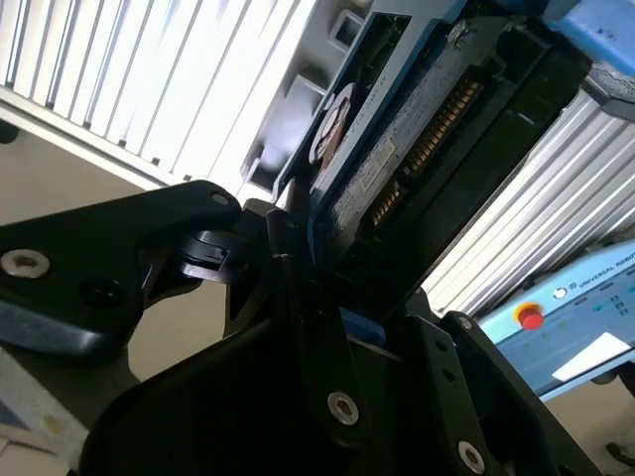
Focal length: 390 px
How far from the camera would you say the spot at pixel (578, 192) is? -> approx. 475 mm
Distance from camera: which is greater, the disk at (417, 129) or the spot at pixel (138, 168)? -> the spot at pixel (138, 168)
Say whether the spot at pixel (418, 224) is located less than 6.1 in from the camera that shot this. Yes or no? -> yes
